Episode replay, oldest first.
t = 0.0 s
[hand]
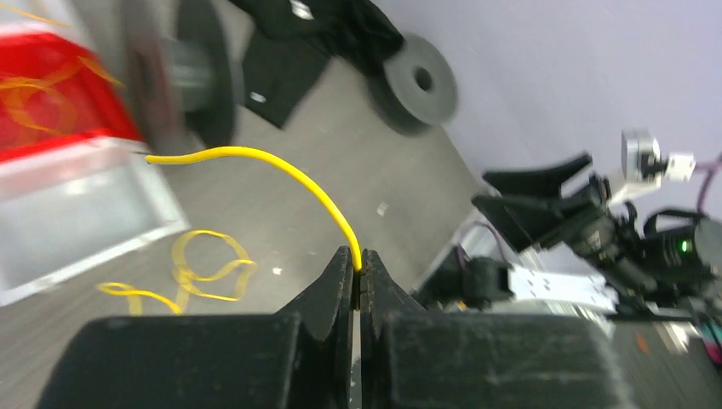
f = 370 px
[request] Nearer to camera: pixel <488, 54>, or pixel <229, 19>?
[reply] pixel <229, 19>
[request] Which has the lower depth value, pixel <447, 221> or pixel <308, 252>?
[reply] pixel <308, 252>
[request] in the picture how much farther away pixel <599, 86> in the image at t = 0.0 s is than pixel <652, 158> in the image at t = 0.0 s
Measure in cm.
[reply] 31.1 cm
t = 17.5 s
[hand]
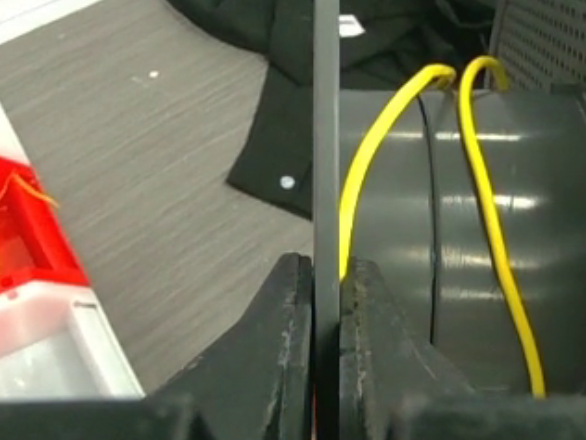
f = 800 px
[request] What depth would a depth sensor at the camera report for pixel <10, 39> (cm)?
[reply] 76.4 cm
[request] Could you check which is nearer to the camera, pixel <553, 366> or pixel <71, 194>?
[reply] pixel <553, 366>
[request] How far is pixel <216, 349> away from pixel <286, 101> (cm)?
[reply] 69.1 cm
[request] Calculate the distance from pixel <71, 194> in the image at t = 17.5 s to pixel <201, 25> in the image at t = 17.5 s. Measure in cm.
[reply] 22.9 cm
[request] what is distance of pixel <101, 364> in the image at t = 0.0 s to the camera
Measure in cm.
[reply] 3.1 cm
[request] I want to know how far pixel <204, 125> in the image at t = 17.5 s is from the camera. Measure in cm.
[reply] 75.0 cm
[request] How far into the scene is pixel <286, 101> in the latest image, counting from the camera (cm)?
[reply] 77.7 cm
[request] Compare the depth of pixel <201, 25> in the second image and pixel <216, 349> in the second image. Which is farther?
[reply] pixel <201, 25> in the second image
